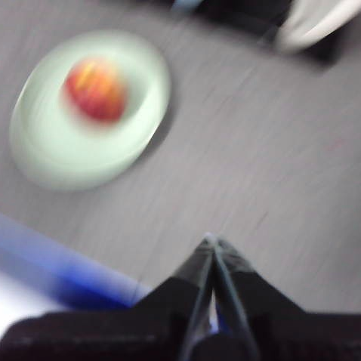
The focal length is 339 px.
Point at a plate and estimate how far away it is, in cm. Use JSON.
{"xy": [51, 151], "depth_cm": 46.3}
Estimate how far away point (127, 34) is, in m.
0.53
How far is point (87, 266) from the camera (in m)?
0.41
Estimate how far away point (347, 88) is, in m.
0.47
